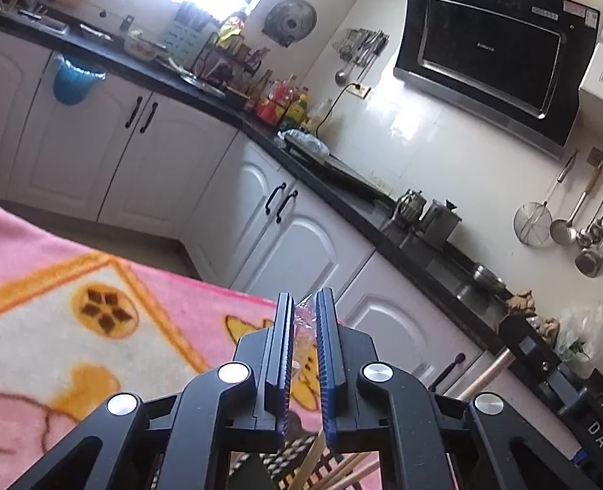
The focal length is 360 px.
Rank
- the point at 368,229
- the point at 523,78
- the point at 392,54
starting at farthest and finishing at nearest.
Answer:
the point at 392,54, the point at 523,78, the point at 368,229

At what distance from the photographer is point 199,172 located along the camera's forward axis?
142.7cm

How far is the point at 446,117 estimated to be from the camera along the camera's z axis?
55.59 inches

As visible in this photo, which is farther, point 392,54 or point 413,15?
point 392,54

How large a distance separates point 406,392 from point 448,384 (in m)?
0.791

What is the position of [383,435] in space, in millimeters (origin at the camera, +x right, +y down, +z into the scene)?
(18, 43, 70)

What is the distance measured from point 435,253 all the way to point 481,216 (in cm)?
26.5

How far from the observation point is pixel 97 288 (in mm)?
411

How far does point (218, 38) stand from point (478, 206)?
56.86 inches

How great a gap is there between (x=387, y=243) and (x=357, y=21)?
163.5cm

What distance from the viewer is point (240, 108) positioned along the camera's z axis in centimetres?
161.3

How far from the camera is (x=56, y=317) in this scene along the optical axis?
0.329 meters

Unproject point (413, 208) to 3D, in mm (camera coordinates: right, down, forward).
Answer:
(413, -131, 1273)

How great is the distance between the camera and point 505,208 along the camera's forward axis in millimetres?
1194

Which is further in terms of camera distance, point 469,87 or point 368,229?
point 469,87

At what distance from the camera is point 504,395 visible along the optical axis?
641mm

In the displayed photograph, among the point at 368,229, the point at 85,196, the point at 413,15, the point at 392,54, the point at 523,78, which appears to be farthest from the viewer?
the point at 392,54

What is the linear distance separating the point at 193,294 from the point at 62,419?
12.16 inches

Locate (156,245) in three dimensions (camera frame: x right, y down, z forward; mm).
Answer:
(-653, 10, 1517)

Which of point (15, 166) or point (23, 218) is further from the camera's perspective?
point (23, 218)

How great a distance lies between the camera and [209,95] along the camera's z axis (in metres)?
1.369

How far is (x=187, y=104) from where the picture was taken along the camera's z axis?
3.994 feet
